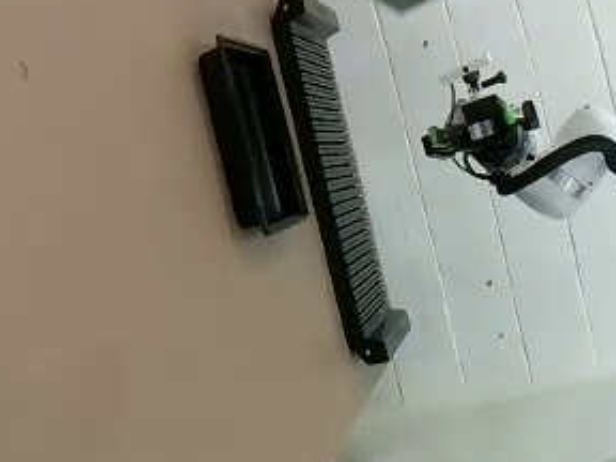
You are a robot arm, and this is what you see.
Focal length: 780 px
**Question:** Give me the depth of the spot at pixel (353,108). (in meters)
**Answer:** 2.161 meters.

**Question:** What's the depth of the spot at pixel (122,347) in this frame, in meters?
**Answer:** 0.481 meters.

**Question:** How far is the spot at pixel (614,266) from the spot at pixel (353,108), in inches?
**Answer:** 33.2 inches.

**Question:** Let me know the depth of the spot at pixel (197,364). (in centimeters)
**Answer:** 57.5 centimeters.

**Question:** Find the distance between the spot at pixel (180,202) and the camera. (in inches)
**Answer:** 23.8 inches.

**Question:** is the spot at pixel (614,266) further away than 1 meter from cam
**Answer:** Yes.

